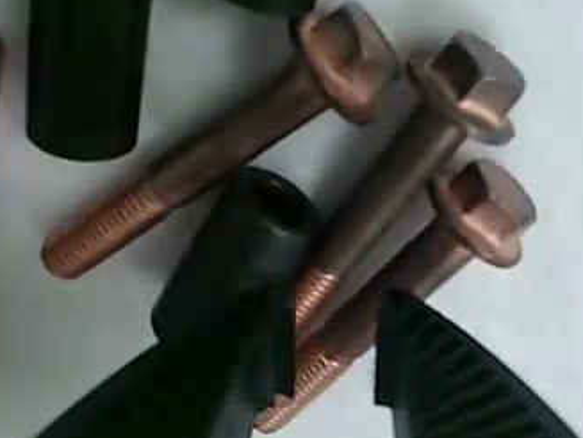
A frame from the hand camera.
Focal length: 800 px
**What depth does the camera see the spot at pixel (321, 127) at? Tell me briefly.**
14 centimeters or so.

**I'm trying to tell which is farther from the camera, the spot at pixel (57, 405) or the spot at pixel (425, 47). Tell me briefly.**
It would be the spot at pixel (57, 405).

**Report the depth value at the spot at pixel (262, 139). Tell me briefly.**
13 centimeters, roughly.

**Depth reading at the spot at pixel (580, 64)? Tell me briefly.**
About 13 centimeters from the camera.

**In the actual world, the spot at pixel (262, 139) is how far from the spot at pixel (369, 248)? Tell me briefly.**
Estimated: 3 centimeters.

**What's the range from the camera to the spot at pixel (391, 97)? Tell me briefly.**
Somewhere near 14 centimeters.

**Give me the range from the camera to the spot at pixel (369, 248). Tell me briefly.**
Somewhere near 14 centimeters.

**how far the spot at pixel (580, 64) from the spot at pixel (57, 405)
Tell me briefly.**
About 13 centimeters.

